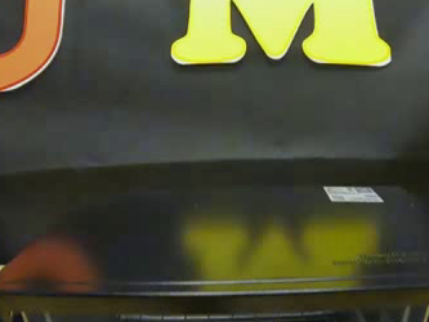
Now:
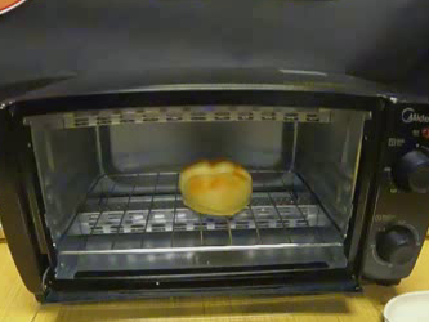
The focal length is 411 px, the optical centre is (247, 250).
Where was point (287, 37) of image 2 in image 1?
[334, 117]
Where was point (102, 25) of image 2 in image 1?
[125, 106]
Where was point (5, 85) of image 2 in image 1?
[26, 174]
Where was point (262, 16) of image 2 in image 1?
[303, 91]
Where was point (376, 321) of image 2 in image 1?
out of view
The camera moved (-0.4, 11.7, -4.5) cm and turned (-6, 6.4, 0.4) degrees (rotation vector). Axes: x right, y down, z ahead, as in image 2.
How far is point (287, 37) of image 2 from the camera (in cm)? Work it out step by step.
Same point in image 1: (334, 117)
Lens distortion: too large to triangulate
Estimated depth ≈ 58.8 cm
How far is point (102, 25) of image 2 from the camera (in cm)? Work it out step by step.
Same point in image 1: (125, 106)
Lens distortion: too large to triangulate
Estimated depth ≈ 52.2 cm
